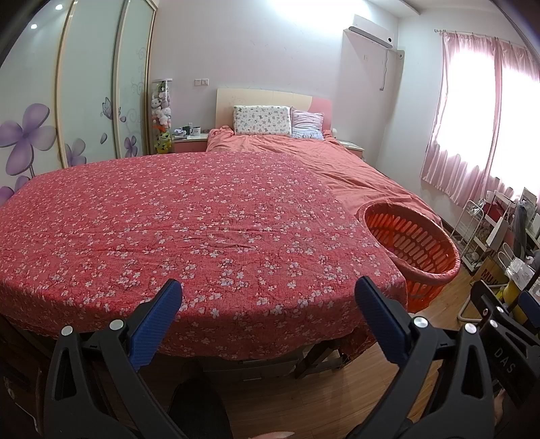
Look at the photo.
The depth of the red floral cloth at (189, 230) is 29.7 cm.
Between the spot at pixel (137, 119) and the spot at pixel (363, 345), the nearer to the camera turns out to be the spot at pixel (363, 345).
Along the camera's viewing axis, the spot at pixel (199, 262) is 24.5 cm out.
In camera coordinates, the spot at pixel (329, 311) has a depth of 22.4 cm.
